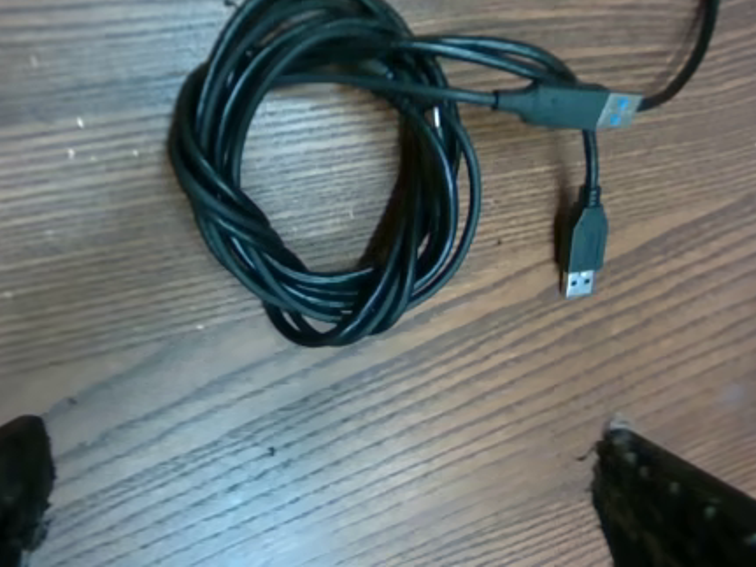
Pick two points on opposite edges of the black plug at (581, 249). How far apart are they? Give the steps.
Real span ≈ 4.7 cm
Edge pixels: (574, 296), (592, 187)
Span in pixels = √((592 − 574)² + (296 − 187)²) = 110 px
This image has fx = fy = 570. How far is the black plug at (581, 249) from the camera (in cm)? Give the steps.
Distance from the camera = focal length × real span / span in pixels = 570 × 4.7 / 110 = 24.4 cm
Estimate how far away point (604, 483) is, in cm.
9.3
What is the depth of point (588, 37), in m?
0.230
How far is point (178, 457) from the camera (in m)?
0.210
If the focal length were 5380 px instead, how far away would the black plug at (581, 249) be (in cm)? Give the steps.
Distance from the camera = focal length × real span / span in pixels = 5380 × 4.7 / 110 = 229.9 cm
